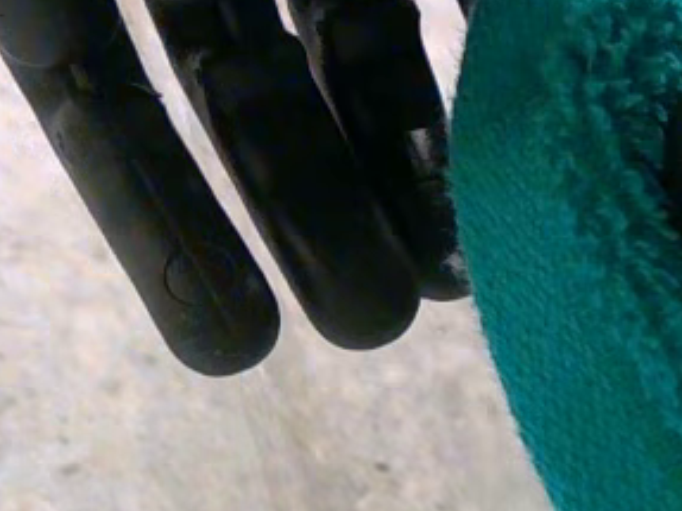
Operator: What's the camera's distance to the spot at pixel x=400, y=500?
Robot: Looks like 69.1 cm.
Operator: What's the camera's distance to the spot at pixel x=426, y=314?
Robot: Looks like 74.4 cm.
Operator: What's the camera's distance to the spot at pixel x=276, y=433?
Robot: Looks like 68.3 cm.
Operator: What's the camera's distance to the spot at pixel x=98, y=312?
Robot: Looks like 67.8 cm.
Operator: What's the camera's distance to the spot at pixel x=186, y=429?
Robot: Looks like 66.8 cm.
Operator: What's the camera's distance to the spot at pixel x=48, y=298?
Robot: Looks like 67.2 cm.
